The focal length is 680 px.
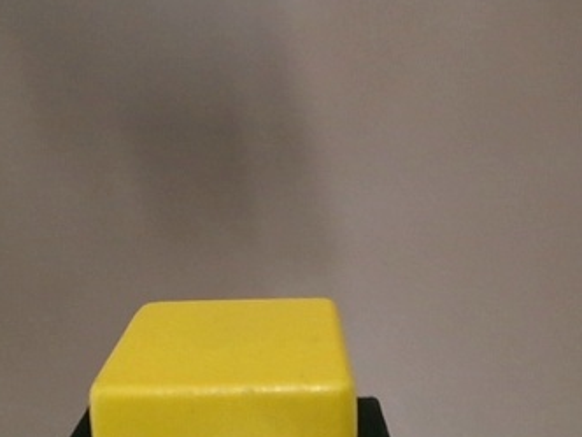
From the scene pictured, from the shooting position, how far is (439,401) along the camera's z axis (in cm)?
36.4

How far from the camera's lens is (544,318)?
369 mm

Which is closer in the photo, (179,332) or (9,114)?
(179,332)

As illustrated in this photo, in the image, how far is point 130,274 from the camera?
356mm

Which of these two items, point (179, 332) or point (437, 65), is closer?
point (179, 332)

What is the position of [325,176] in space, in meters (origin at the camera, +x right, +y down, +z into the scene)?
(0.018, -0.023, 0.364)

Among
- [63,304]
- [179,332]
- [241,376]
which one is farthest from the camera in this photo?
[63,304]

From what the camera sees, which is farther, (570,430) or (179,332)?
(570,430)

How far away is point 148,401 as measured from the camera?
0.125 metres

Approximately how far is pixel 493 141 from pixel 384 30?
0.085 metres

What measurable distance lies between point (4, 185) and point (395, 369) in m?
0.227

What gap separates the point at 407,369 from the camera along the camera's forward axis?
0.364 m

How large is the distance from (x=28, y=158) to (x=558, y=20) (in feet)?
0.980

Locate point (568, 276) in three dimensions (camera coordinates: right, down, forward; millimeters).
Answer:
(150, 31, 371)

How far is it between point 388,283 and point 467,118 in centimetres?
9.9

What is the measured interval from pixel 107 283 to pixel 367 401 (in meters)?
0.228

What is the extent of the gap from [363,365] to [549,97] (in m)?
0.178

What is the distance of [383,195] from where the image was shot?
1.198ft

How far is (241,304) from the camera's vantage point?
16.8cm

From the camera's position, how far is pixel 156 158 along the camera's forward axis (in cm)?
35.8

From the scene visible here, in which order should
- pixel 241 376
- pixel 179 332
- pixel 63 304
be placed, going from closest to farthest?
pixel 241 376 → pixel 179 332 → pixel 63 304

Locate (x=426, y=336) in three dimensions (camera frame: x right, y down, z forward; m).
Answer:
(0.072, 0.062, 0.365)

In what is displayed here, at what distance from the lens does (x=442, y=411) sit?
1.195 feet
